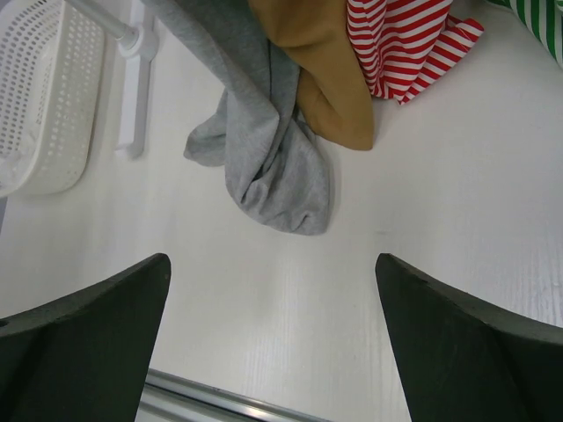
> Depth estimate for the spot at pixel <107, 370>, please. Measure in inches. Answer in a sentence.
The distance from the camera to the spot at pixel <107, 370> is 3.7 inches.
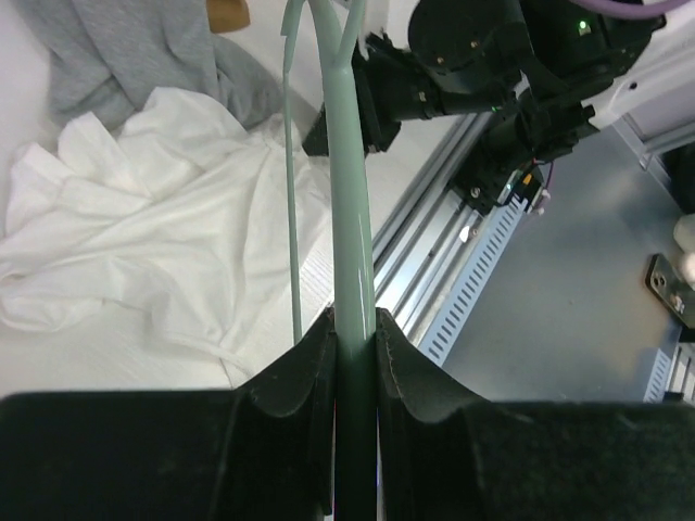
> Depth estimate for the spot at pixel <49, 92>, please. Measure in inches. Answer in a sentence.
The distance from the camera to the spot at pixel <49, 92> is 14.2 inches.
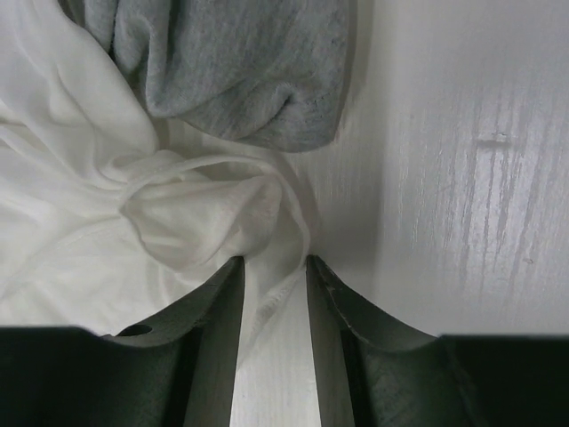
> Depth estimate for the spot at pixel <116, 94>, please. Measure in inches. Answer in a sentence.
The distance from the camera to the spot at pixel <116, 94> is 4.9 inches.
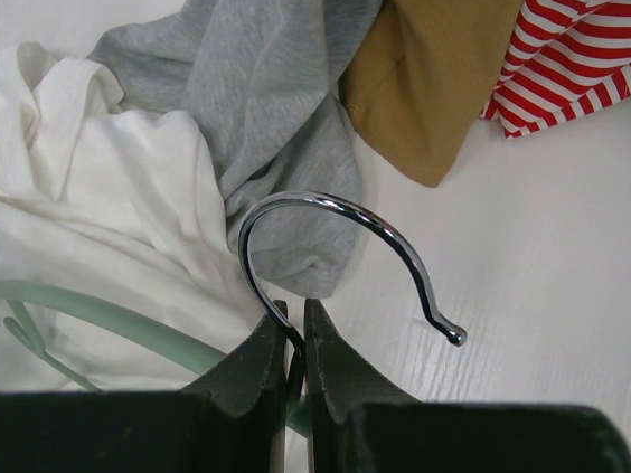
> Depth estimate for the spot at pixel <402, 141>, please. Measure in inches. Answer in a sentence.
The distance from the camera to the spot at pixel <402, 141> is 10.0 inches.
